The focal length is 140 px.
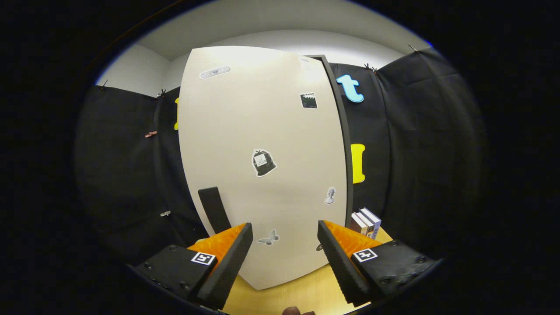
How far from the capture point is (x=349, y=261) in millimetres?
67

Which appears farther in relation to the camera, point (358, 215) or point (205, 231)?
point (205, 231)

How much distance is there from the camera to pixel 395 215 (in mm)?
849

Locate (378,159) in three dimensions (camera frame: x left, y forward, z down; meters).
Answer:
(-0.720, 0.926, -0.029)

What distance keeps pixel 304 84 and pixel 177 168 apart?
0.916m

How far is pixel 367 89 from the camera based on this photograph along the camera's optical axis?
836 millimetres

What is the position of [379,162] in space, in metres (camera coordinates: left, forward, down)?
(-0.732, 0.929, -0.006)

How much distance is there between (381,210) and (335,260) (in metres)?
1.296

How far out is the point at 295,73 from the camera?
0.924 ft

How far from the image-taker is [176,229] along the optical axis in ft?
2.343

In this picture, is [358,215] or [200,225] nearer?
[358,215]

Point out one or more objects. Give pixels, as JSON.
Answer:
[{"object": "shoe cabinet door", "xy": [262, 166]}, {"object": "wooden table", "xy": [302, 295]}]

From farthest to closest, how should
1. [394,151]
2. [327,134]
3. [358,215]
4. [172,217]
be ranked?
[394,151]
[172,217]
[358,215]
[327,134]

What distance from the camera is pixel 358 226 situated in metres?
0.508

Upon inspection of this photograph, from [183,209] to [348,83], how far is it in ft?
5.158

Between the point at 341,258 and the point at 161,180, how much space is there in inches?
42.23

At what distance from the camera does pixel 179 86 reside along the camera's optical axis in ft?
2.399

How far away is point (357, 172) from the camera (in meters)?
0.945
